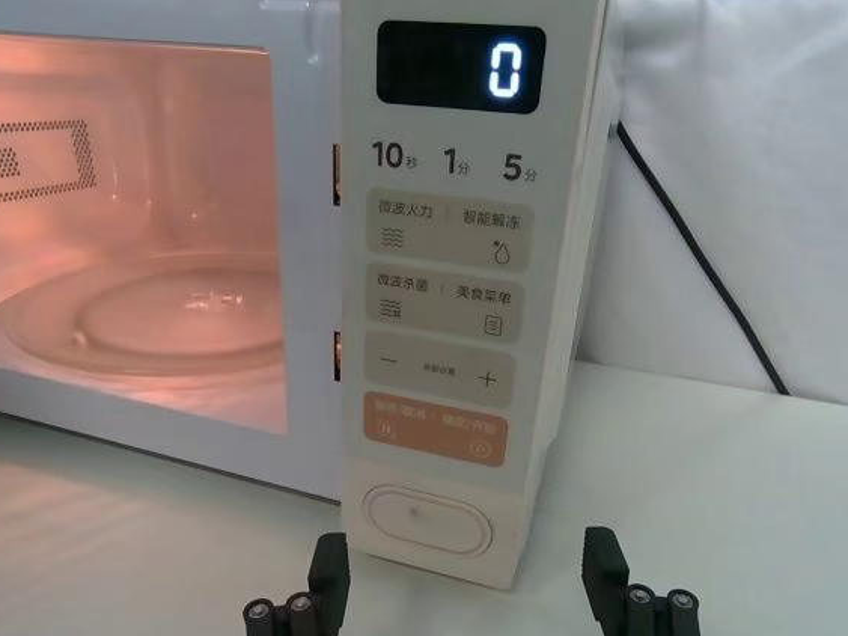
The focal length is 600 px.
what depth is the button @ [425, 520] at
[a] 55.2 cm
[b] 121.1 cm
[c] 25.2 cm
[c]
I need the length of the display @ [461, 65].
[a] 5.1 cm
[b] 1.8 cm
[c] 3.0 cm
[a]
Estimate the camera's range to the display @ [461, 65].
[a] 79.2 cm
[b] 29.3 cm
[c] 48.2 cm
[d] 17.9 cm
[d]
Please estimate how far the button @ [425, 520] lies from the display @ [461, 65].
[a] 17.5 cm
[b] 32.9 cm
[a]
